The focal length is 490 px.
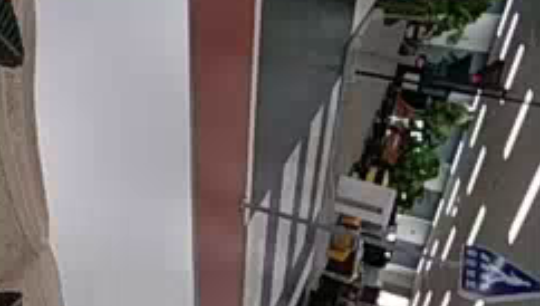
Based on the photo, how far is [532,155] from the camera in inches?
286.26

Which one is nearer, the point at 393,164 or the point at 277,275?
the point at 277,275

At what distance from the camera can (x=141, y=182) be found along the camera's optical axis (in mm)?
465

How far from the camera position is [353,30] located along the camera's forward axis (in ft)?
22.855

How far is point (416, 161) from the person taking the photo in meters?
10.975

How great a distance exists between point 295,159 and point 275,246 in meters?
0.965

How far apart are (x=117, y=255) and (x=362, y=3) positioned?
24.119 ft

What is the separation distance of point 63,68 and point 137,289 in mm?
273

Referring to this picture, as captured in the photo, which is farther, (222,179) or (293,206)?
(293,206)

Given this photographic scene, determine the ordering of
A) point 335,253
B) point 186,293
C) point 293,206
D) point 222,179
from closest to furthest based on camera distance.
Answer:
point 186,293 → point 222,179 → point 293,206 → point 335,253

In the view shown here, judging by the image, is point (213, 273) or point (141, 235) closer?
point (141, 235)

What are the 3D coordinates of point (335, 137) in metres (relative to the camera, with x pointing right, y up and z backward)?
(0.933, 0.218, -7.240)

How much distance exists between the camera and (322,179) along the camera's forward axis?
22.991ft

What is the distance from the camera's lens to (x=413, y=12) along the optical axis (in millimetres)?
8422

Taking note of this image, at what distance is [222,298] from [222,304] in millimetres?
73

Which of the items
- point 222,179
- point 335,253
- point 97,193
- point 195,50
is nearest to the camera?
point 97,193

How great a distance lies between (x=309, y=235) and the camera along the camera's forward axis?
7.320m

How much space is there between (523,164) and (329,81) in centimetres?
344.1

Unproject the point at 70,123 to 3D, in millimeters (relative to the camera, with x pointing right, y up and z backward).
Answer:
(-151, 22, -351)

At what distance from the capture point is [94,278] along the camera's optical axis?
0.426 metres

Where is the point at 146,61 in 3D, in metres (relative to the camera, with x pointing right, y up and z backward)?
(-0.111, 0.082, -0.426)

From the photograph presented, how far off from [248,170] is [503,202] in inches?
228.20

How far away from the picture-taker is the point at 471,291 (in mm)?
2996
